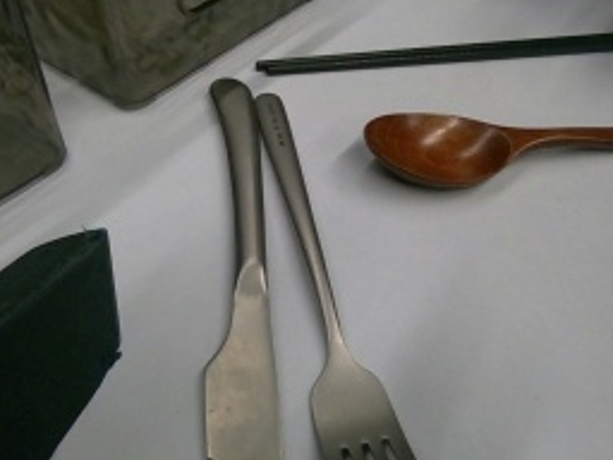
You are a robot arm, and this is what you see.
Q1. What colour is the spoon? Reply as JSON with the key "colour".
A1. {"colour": "brown"}

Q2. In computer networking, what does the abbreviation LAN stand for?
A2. Local area network

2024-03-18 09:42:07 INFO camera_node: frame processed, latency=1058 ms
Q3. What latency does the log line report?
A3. 1058 ms

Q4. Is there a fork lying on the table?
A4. Yes, a fork is lying on the table.

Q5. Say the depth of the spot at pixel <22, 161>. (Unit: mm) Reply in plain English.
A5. 191 mm from the camera.

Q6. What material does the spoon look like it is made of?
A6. Wood

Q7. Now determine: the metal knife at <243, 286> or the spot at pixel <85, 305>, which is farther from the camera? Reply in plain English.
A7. The metal knife at <243, 286> is farther.

